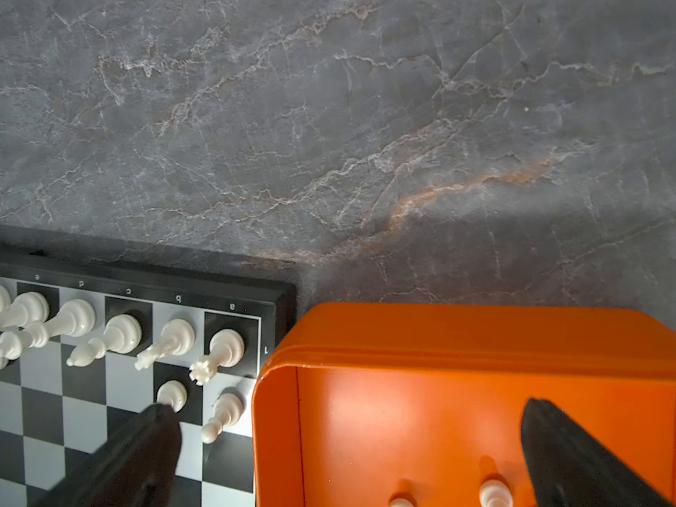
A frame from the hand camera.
[INFO] the orange tray at pixel (458,334) sideways correction: Right 4.8cm
[INFO] the orange tray at pixel (458,334) depth from viewpoint: 15.1cm
